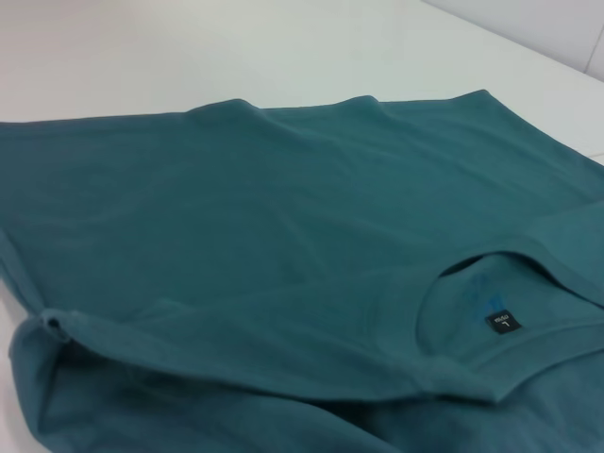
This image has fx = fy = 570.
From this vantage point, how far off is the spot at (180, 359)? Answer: ~26.6 centimetres
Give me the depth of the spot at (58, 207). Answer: ~35.5 centimetres
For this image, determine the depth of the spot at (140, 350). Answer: ~26.2 centimetres
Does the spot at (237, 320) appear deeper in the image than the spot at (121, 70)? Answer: no
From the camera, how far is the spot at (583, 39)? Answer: ~84.4 centimetres
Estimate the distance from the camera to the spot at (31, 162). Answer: ~39.1 centimetres
